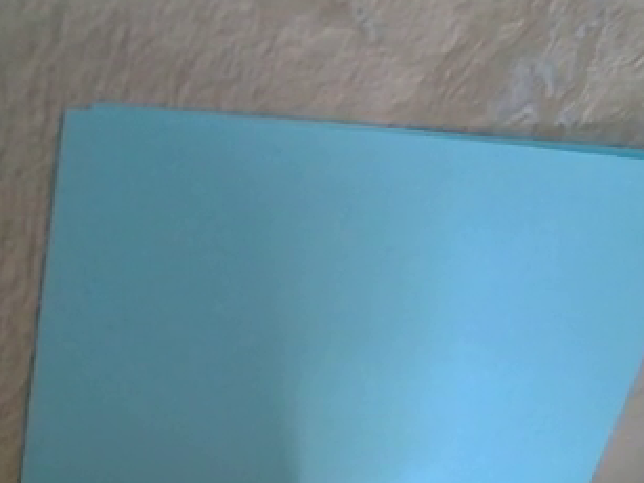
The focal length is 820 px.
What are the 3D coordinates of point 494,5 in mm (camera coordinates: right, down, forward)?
(16, -23, 81)

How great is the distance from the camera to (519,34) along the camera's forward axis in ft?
0.278

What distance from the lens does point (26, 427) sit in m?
0.062

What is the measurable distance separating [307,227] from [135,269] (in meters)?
0.017

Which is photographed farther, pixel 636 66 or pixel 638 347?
pixel 638 347

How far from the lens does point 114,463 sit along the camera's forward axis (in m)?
0.070

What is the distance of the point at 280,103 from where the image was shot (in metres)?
0.067

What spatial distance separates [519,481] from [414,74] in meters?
0.072

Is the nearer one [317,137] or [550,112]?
[317,137]

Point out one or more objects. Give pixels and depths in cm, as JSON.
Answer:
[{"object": "sheet", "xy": [353, 322], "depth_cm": 8.3}]

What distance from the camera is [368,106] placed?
74mm

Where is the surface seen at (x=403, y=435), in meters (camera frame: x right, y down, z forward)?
(0.010, 0.023, 0.097)

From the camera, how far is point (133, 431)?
7.0 centimetres

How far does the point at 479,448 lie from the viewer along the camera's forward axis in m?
0.110

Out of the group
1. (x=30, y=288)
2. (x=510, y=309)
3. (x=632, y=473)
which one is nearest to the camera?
(x=30, y=288)

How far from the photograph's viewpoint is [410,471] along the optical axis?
10.1 cm
